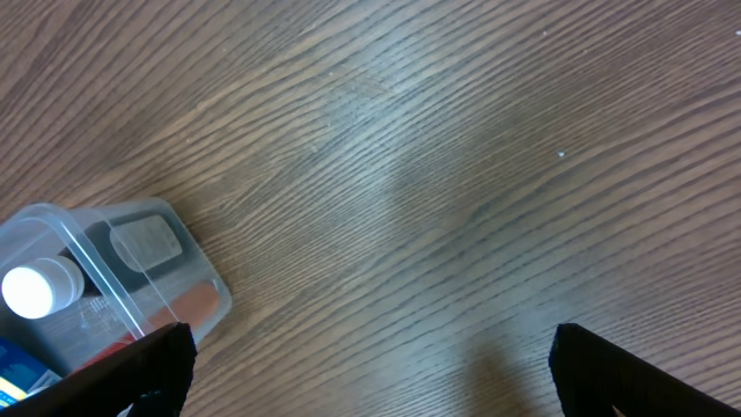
(1) Where's the white cap relative to the claw, left or right? Format: JSON
Solution: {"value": "left"}
(2) How much further along its pointing direction must the tool tip go to reach the level of the white cap? (Unit: centimeters) Roughly is fine. Format: JSON
Solution: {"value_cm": 9}
